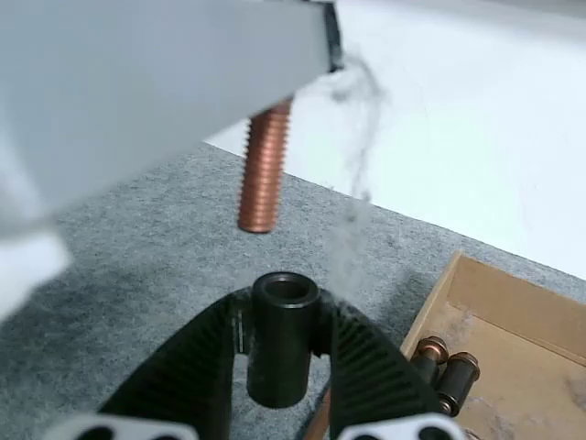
Which of the black sleeve seen at column 285, row 368 and the surface at column 383, row 398 is at the front, depth-wise?
surface at column 383, row 398
How far does the camera sit from the surface at column 374, row 398? Answer in mm. Leave out the unit.
84
Would you say the surface at column 503, row 73 lies more than 600 mm from where the camera is?
No
Does the surface at column 194, row 243 sit beyond the 500 mm mark from the camera?
No
Could you estimate how far the surface at column 145, row 226 is from the camera? Answer in mm. Leave out the unit.
376
What is the distance between the camera and the surface at column 357, row 71? Answer in mm. Leave out the unit.
463
If you stretched a string from the surface at column 383, row 398 straight to the black sleeve seen at column 285, row 368, how long would it be? Answer in mm. Leave out the unit.
39
